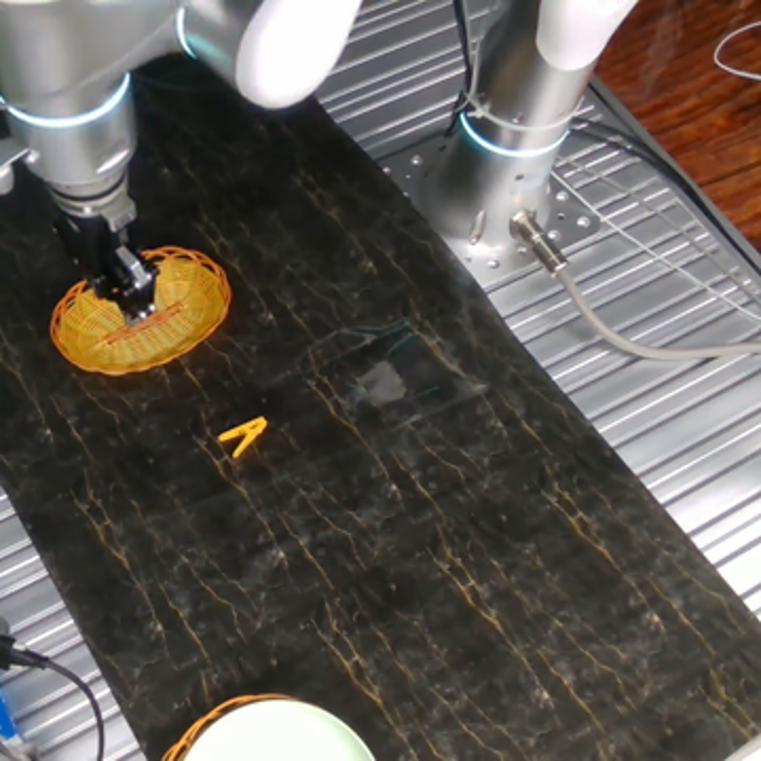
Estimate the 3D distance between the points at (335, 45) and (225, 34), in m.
0.080
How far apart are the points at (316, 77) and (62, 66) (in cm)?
17.6
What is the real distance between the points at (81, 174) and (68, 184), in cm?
1.6
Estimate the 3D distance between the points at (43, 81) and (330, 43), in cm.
20.0
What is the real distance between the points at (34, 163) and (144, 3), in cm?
16.8
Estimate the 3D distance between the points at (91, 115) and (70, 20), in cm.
9.1
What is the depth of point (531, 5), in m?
0.909
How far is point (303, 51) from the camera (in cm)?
65.5
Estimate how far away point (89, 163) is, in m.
0.756
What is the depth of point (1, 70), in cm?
67.9
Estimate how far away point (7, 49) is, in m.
0.654
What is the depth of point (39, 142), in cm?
73.4
